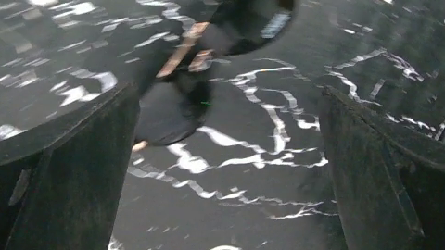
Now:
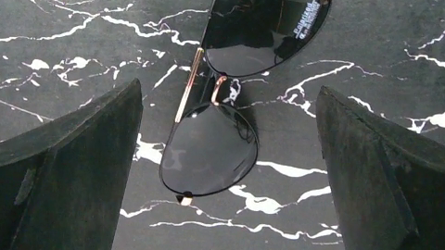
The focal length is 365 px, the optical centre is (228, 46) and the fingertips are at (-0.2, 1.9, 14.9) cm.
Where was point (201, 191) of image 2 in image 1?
[150, 141]
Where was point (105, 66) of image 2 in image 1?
[102, 18]
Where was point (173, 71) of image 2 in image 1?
[159, 39]
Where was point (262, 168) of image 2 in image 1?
[201, 134]
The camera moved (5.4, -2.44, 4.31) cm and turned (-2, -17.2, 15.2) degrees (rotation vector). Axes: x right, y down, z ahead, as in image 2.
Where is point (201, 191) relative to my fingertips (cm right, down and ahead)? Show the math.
Same point in image 1: (150, 141)
Lens distortion: small
Without the rotation = (150, 141) rotated by (2, 17.2, -15.2) degrees = (285, 129)
Parallax in x = 285 − 201 = 84 px
Pixels from centre = 285 − 228 = 57 px
Depth = (focal length × move right − pixels from centre × move ahead) / parallax = (365 × 5.4 − 57 × 4.31) / 84 = (1971 − 245.67) / 84 = 1725.33 / 84 = 20.5 cm
Right of the camera = (x − centre x) × depth / focal length = (201 − 228) × 20.5 / 365 = -1.5 cm
Down from the camera = (y − centre y) × depth / focal length = (191 − 46) × 20.5 / 365 = 8.1 cm
From the fingertips = (right, down, depth) − fingertips = (-1.5, 8.1, 20.5) − (-0.2, 1.9, 14.9) = (-1.3, 6.2, 5.6) cm
Between the fingers? no
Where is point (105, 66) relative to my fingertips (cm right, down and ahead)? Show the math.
Same point in image 1: (102, 18)
Lens distortion: small
Without the rotation = (102, 18) rotated by (2, 17.2, -15.2) degrees = (211, 25)
Parallax in x = 211 − 105 = 106 px
Pixels from centre = 211 − 228 = -17 px
Depth = (focal length × move right − pixels from centre × move ahead) / parallax = (365 × 5.4 − (-17) × 4.31) / 106 = (1971 − (-73.27)) / 106 = 2044.27 / 106 = 19.3 cm
Right of the camera = (x − centre x) × depth / focal length = (105 − 228) × 19.3 / 365 = -6.5 cm
Down from the camera = (y − centre y) × depth / focal length = (66 − 46) × 19.3 / 365 = 1.1 cm
From the fingertips = (right, down, depth) − fingertips = (-6.5, 1.1, 19.3) − (-0.2, 1.9, 14.9) = (-6.3, -0.8, 4.4) cm
Between the fingers? no
